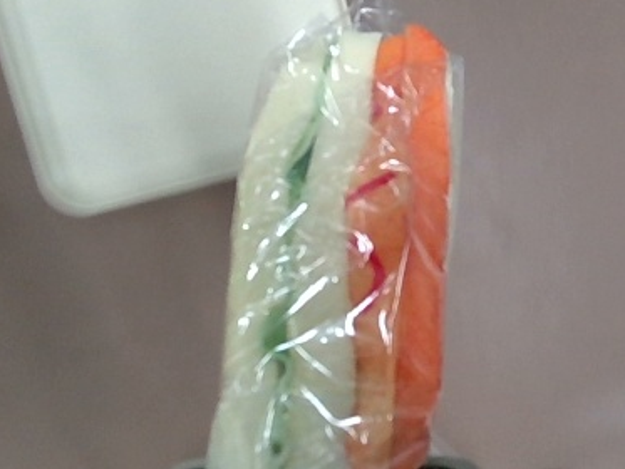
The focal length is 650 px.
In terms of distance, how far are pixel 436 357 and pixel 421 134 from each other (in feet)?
0.191

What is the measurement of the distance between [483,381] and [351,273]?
427 mm

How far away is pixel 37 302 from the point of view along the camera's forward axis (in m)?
0.552

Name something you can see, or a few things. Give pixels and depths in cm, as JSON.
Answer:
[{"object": "sandwich", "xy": [337, 304], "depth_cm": 14.4}]

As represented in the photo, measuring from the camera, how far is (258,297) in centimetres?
14.8

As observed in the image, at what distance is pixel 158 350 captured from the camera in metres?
0.551

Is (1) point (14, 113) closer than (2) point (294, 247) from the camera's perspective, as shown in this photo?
No

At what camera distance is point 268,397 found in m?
0.137

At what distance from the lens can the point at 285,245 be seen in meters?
0.153

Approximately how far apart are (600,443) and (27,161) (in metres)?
0.528

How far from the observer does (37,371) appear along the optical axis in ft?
1.837

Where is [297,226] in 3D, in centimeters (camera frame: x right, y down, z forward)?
(-0.3, -0.2, 15.5)

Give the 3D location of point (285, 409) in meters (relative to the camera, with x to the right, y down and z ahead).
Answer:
(-0.005, 0.036, 0.135)

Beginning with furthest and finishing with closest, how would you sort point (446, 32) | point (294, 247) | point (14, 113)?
point (14, 113) > point (446, 32) > point (294, 247)

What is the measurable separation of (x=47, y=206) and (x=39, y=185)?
0.018 meters

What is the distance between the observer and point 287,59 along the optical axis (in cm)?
18.8

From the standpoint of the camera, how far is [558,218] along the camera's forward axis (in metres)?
0.513

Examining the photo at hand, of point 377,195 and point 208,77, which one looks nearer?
point 377,195
